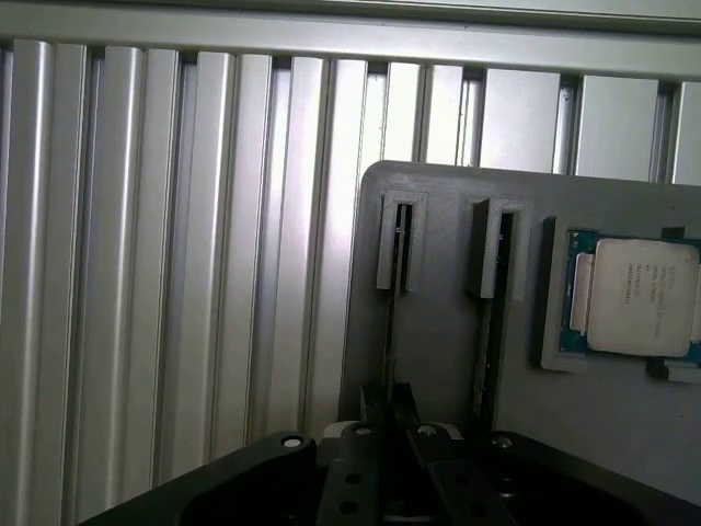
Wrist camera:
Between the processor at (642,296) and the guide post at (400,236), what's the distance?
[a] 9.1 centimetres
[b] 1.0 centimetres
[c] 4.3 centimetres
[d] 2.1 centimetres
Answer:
[a] 9.1 centimetres
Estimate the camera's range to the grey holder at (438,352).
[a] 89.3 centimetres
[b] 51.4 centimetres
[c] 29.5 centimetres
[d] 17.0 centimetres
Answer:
[d] 17.0 centimetres
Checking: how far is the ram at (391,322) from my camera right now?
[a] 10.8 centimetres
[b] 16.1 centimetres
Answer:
[b] 16.1 centimetres
